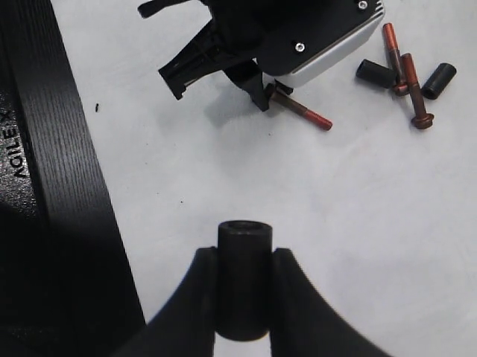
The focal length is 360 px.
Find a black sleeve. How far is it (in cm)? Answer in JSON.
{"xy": [245, 279], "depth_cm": 10.4}
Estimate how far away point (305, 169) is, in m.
0.358
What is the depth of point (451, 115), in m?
0.370
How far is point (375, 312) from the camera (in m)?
0.349
